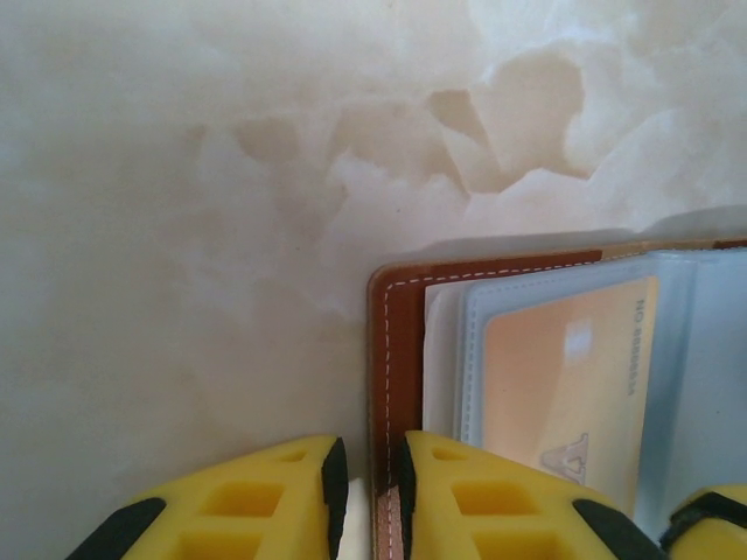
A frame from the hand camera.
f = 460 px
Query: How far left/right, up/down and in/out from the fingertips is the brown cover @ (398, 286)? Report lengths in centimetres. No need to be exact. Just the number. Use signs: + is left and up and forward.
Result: -1, 3, 1
